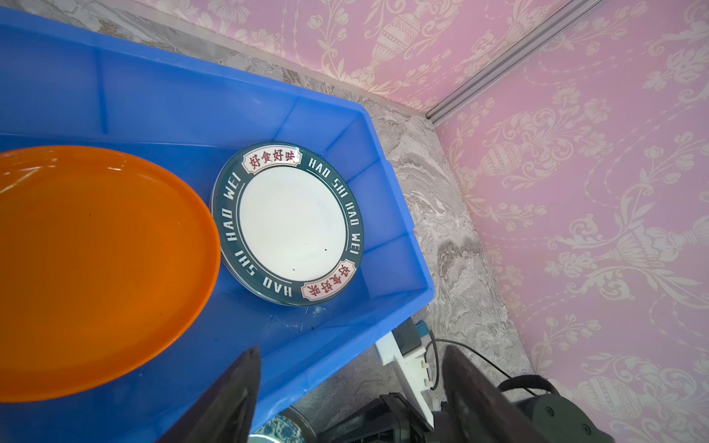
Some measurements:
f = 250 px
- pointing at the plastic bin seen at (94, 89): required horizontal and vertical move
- 178 mm to the left, 84 mm up
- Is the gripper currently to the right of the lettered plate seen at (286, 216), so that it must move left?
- yes
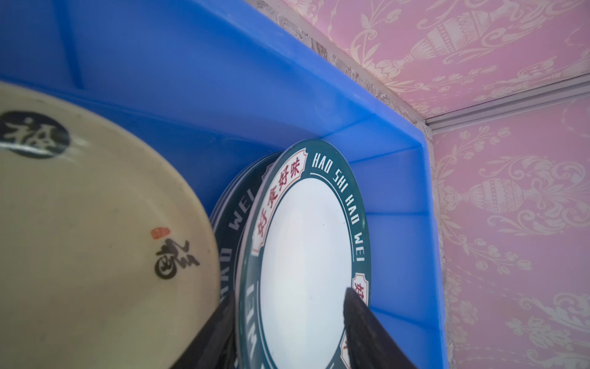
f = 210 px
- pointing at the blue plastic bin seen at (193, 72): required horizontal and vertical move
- 45 mm to the left, 87 mm up
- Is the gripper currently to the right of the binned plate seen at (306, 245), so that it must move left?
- no
